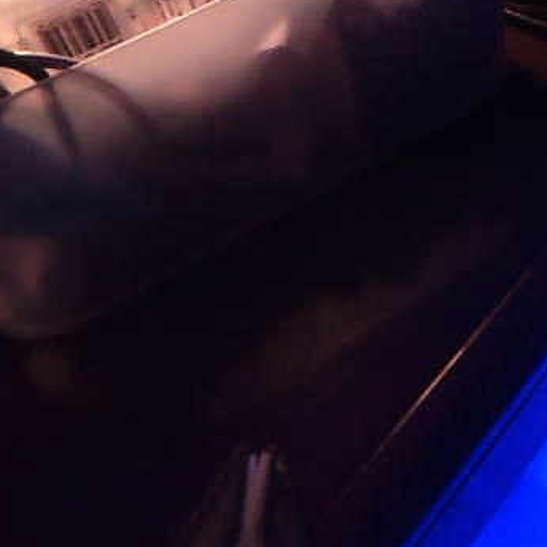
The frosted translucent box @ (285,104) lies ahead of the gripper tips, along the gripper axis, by 14.7 centimeters.
